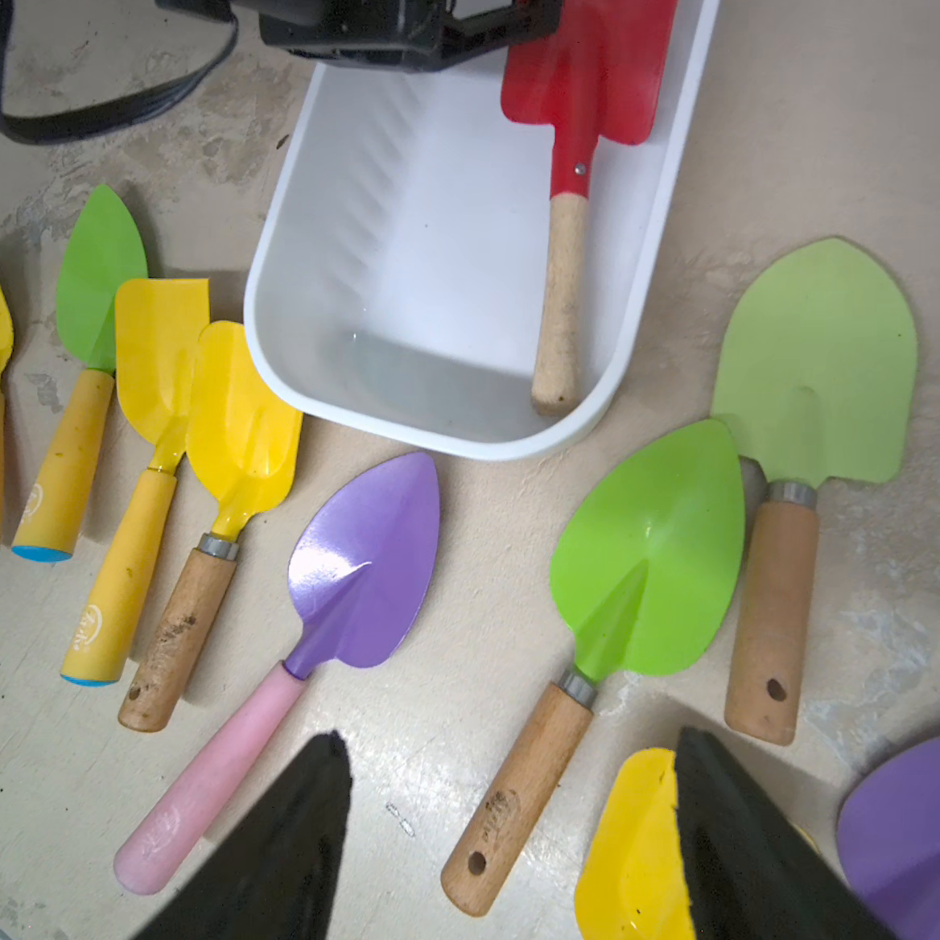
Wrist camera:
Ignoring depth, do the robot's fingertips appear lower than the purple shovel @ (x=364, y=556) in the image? Yes.
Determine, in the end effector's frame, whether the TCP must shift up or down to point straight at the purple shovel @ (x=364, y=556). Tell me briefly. You'd move down.
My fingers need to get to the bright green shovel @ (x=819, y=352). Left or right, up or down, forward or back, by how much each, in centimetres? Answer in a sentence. Move 13.3 centimetres to the right, 2.2 centimetres up and 16.7 centimetres forward.
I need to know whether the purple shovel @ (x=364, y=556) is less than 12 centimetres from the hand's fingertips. no
